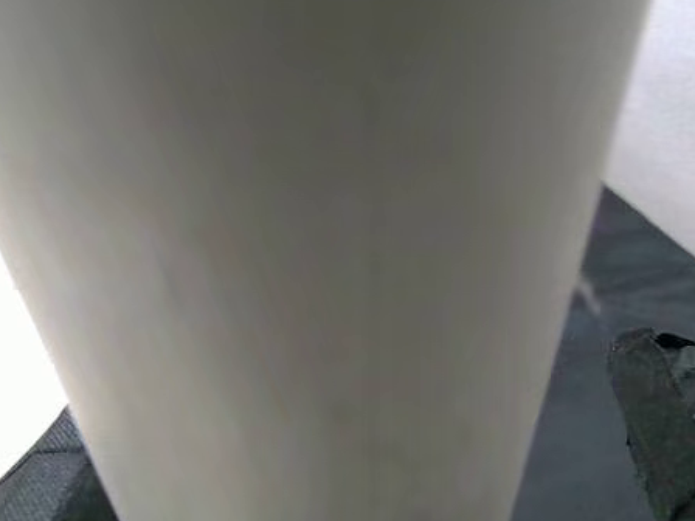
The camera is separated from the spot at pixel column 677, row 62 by 37.4 cm.
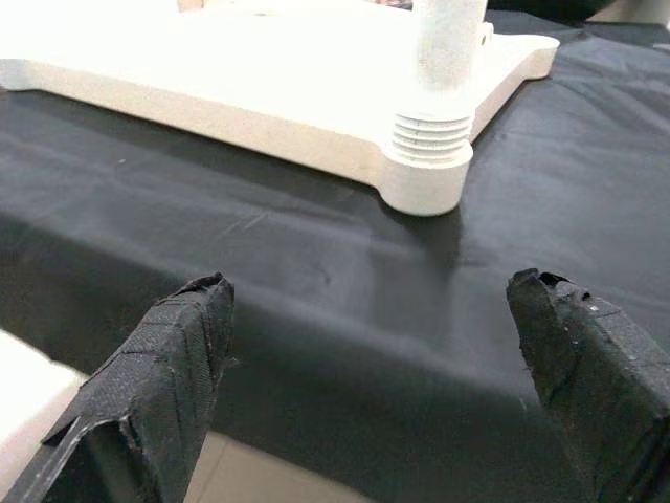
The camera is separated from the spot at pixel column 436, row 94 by 21.4 cm.
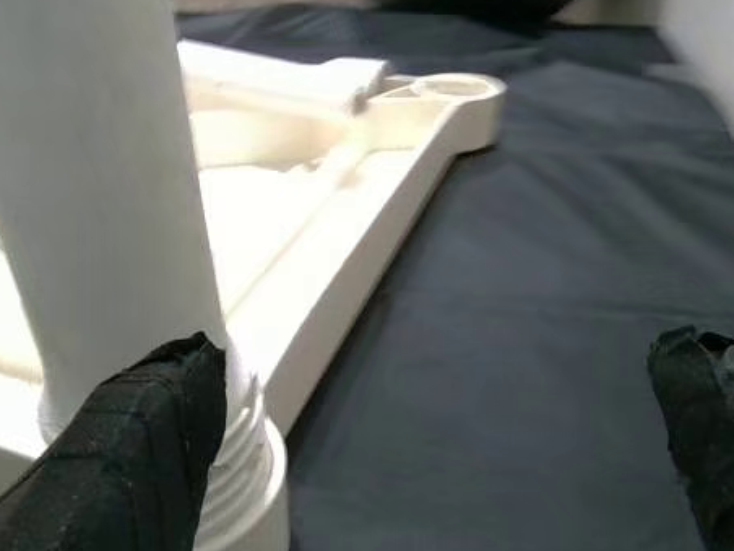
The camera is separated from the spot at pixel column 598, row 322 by 25.1 cm.
